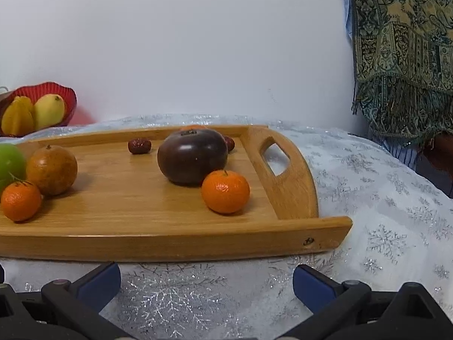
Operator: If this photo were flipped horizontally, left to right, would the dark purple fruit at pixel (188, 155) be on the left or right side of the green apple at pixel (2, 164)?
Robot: Left
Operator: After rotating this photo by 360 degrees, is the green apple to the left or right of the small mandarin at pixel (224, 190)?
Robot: Left
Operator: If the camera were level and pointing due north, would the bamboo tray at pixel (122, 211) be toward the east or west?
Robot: West
